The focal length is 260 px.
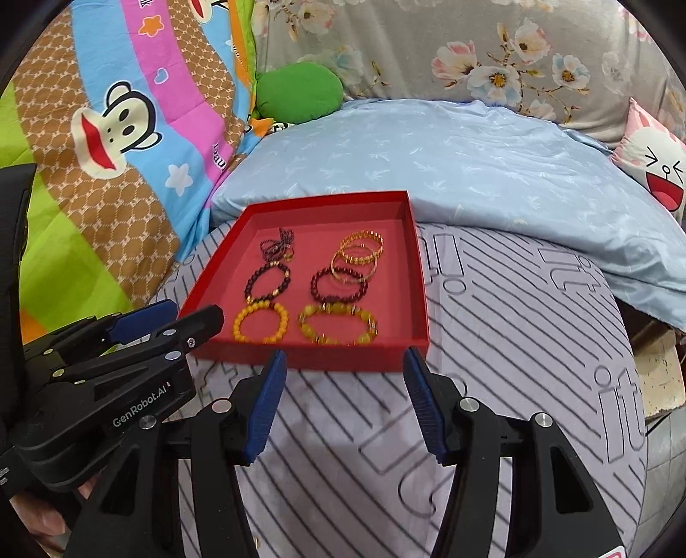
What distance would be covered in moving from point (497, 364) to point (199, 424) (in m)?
0.233

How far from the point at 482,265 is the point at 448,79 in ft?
3.001

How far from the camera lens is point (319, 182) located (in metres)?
0.410

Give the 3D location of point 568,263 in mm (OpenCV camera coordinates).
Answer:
(313, -35, 271)

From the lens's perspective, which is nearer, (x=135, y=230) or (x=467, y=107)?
(x=135, y=230)

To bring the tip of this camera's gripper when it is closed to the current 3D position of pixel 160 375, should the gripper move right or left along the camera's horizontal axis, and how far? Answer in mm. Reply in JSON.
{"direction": "left", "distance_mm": 66}

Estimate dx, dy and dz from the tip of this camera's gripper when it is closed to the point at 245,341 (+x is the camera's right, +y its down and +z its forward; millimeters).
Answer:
(-81, 6, 75)

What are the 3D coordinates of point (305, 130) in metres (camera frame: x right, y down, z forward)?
(-0.118, -0.486, 0.708)

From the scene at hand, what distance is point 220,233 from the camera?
1.408 ft

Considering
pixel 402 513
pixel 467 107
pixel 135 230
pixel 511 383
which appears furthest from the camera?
pixel 467 107

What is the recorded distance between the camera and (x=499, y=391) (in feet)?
0.619

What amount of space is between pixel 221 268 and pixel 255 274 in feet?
0.155

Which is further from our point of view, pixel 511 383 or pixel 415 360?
pixel 511 383

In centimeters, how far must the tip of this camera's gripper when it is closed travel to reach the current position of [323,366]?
9.9

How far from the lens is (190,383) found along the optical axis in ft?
0.286

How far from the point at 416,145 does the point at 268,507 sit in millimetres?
635

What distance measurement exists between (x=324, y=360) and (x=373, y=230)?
0.705ft

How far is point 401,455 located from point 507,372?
4.66 inches

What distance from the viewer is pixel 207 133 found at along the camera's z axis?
43.9cm

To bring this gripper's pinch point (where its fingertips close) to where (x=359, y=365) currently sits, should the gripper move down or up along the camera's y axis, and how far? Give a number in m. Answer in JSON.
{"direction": "down", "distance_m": 0.027}

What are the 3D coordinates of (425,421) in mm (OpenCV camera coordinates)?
(29, 46, 82)

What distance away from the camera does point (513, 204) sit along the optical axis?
0.321 m

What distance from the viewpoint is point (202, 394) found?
226 millimetres

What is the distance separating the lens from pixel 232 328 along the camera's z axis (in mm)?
277

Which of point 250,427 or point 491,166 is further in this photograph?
point 491,166

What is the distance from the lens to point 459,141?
51.1 cm

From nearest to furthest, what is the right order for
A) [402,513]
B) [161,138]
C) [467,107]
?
[402,513] < [161,138] < [467,107]
